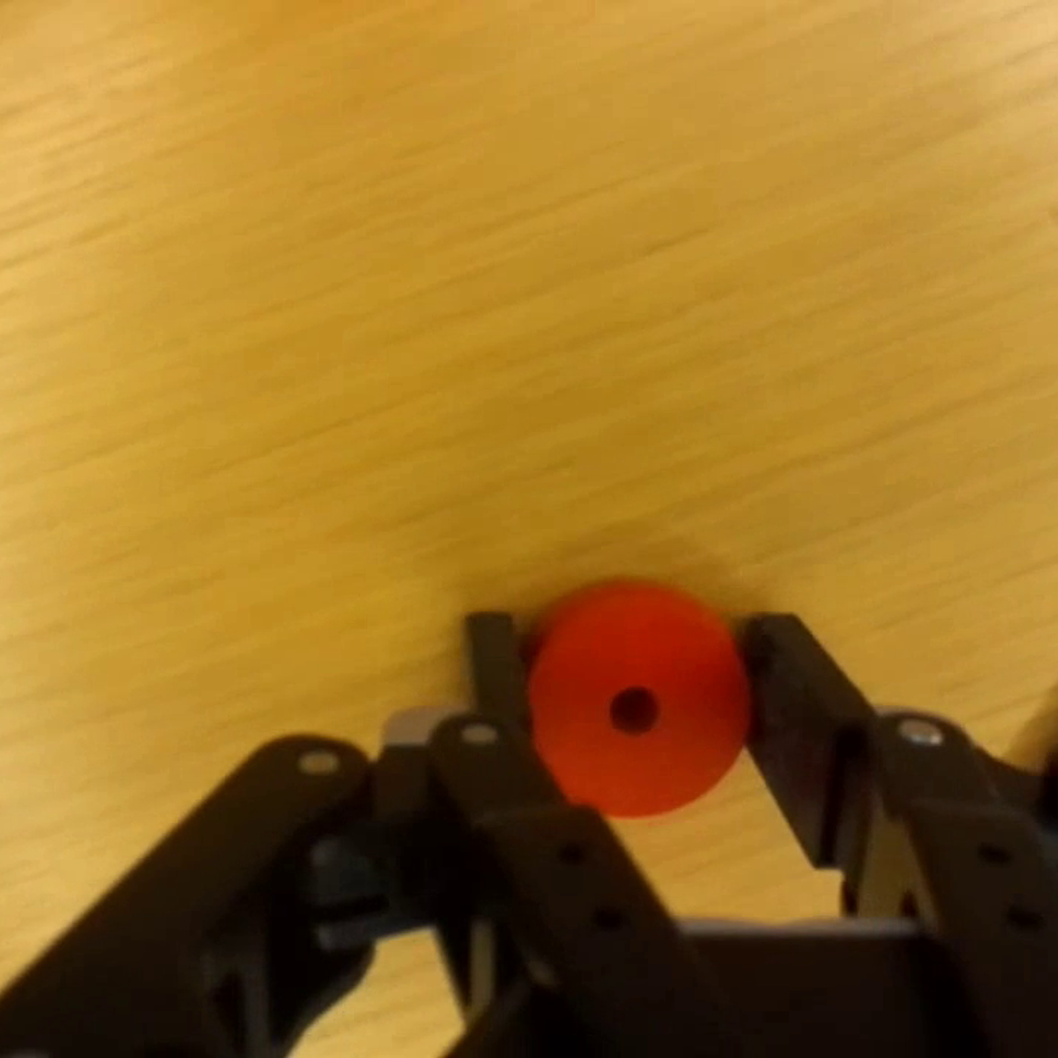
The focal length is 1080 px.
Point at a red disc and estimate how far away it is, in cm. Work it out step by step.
Position in the image: (635, 673)
Edges: (639, 582), (639, 814)
Size in the image = 814 - 582 = 232 px
True size ~ 3.5 cm
Distance from the camera = focal length * true size / size in the image = 1080 * 3.5 / 232 = 16.3 cm
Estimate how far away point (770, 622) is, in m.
0.161
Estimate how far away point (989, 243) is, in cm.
15.8
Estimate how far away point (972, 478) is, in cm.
16.5
